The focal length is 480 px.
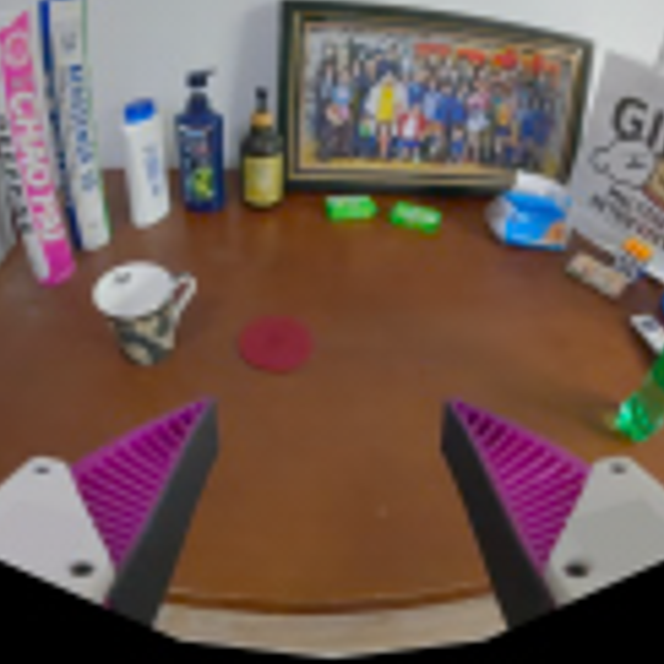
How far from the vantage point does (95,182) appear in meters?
0.62

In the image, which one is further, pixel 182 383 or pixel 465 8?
pixel 465 8

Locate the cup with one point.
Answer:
(144,302)

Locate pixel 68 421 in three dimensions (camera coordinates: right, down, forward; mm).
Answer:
(-292, 116, 472)

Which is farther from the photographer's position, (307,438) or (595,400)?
(595,400)

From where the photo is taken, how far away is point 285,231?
76.7cm

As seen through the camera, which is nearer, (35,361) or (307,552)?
(307,552)

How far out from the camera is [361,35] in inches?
27.82

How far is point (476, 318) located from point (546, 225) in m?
0.27

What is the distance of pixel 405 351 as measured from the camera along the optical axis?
598 millimetres

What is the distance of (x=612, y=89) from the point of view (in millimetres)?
644

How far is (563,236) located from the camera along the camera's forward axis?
30.21 inches

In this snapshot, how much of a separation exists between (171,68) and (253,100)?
0.17 metres

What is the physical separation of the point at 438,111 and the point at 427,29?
155mm

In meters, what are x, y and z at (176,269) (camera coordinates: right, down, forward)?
(-0.230, -0.086, 0.678)

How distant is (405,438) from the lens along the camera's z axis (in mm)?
508

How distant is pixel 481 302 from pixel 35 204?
0.64 m

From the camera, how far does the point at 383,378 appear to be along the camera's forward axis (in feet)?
1.86
